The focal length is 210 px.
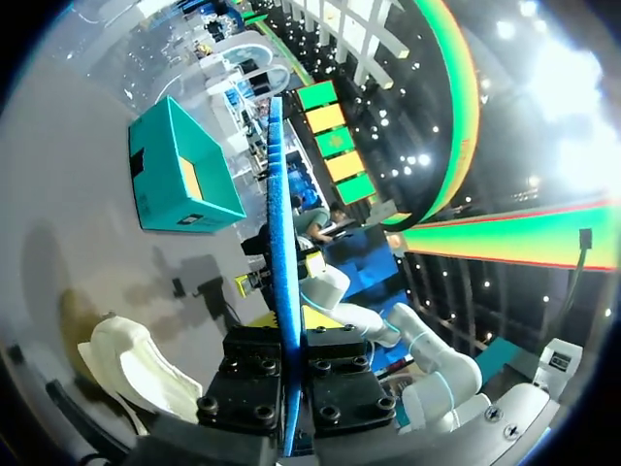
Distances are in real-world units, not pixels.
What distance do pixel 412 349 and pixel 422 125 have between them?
217.19 inches

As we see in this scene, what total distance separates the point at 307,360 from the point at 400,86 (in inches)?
246.28

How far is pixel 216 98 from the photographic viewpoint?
430.8 cm

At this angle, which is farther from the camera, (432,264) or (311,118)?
(311,118)

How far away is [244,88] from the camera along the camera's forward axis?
190.38 inches

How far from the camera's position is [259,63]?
4.66 metres

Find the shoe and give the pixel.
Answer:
[137,362]

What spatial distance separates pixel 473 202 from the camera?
12.465 feet

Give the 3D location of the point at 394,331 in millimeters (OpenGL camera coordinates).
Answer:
(314, -342, -591)

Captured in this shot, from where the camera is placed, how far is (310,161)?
21.936ft

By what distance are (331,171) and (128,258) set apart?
686.1cm

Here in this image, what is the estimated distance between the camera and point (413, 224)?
17.656ft

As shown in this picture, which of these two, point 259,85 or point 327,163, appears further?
point 327,163

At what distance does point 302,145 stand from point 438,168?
4.43 meters

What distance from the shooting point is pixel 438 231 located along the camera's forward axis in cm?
453.6

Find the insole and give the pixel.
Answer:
(279, 215)

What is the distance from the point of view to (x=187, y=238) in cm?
51.8

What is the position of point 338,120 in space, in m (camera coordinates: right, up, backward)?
(1.270, 3.921, -6.467)
